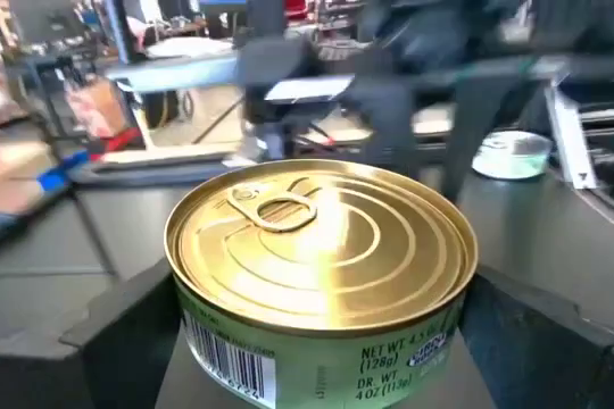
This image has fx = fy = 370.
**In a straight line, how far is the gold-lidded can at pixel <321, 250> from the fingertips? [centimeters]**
I'd put it at 1.5 centimeters.

